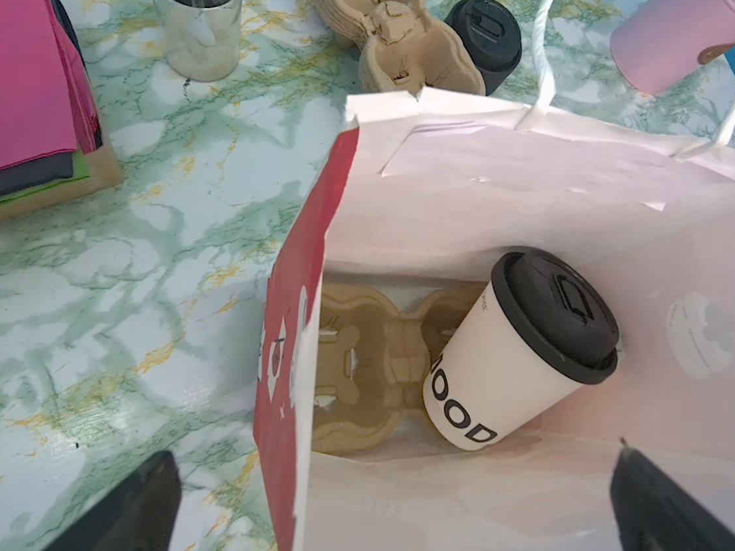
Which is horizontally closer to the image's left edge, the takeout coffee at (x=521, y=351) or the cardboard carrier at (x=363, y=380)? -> The cardboard carrier
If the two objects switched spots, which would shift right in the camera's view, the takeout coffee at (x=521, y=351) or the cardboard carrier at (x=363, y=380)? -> The cardboard carrier
